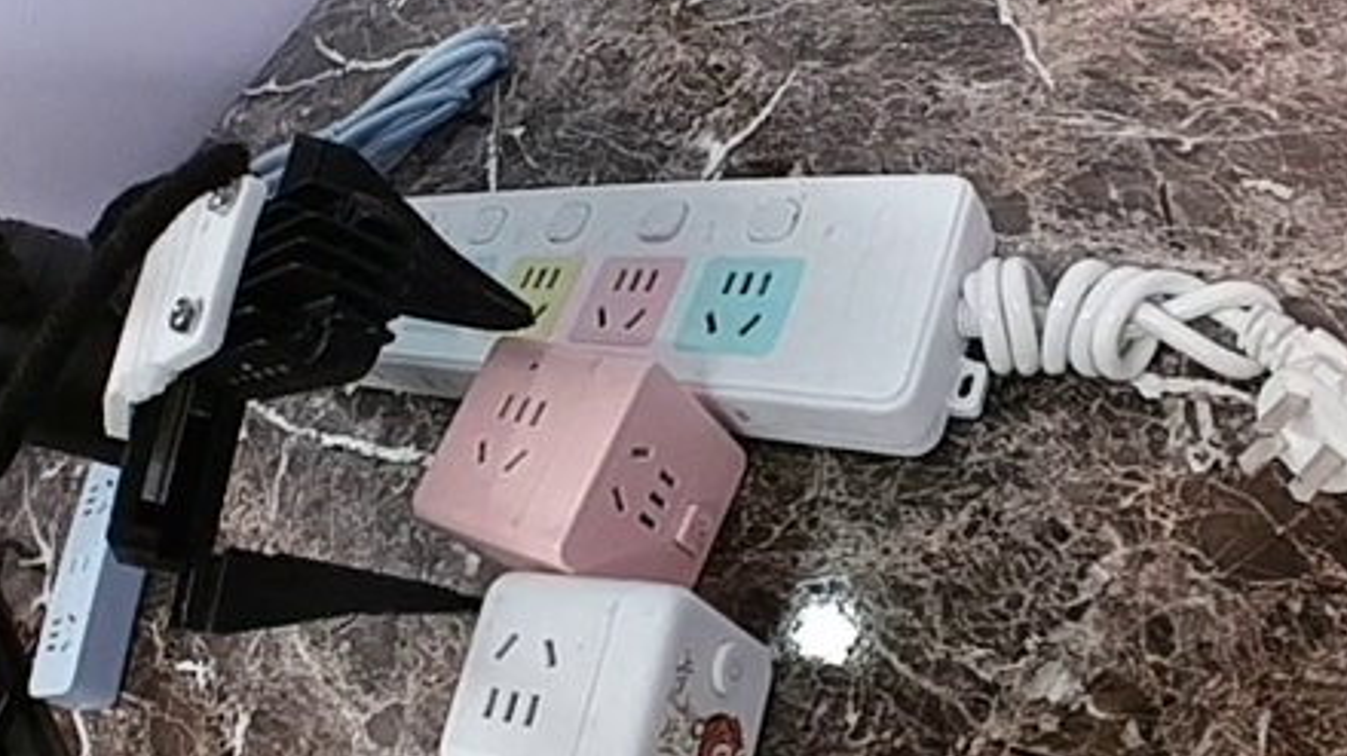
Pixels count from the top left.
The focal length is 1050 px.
**Question:** Counting objects from the left edge of the photo, would the white power strip seen at (797, 301) be counted before the pink cube socket seen at (580, 463)?
**Answer:** no

**Question:** If the image were flipped so that up becomes down, which side of the pink cube socket seen at (580, 463) would the white power strip seen at (797, 301) be on, right or left?
**Answer:** right

